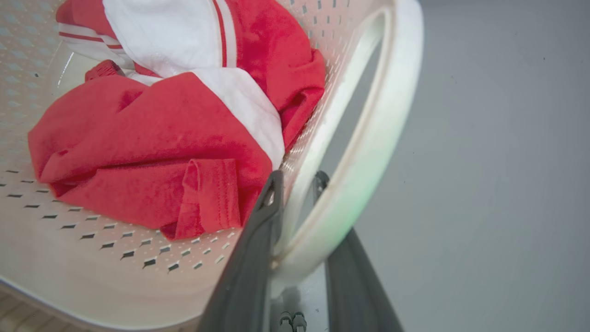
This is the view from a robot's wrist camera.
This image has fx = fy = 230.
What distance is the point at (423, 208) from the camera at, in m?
0.331
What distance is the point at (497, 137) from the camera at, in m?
0.332
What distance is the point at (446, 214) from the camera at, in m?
0.332
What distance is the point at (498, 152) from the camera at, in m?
0.330
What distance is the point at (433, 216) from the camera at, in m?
0.332
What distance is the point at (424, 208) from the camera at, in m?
0.331
